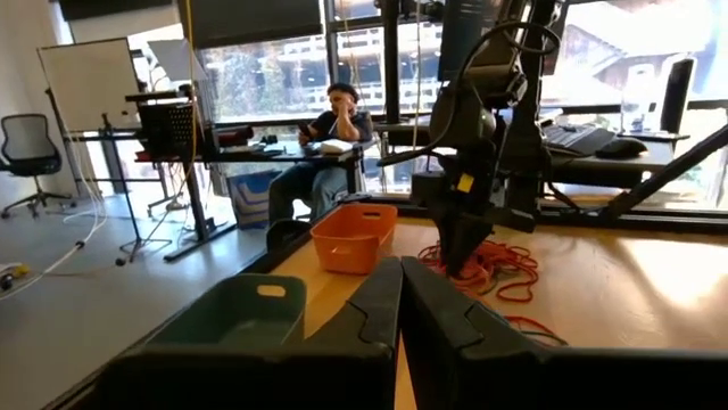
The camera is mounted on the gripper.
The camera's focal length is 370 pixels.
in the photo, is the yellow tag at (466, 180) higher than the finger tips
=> yes
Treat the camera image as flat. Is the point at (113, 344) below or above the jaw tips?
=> below
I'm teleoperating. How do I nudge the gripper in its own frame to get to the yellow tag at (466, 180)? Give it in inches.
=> right: 4.1 / down: 2.4 / forward: 12.5
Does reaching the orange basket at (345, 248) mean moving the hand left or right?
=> left
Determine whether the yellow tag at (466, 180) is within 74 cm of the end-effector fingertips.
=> yes
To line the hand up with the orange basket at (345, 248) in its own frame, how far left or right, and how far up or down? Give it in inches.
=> left: 1.7 / down: 6.8
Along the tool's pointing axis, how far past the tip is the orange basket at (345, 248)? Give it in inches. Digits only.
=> 14.5
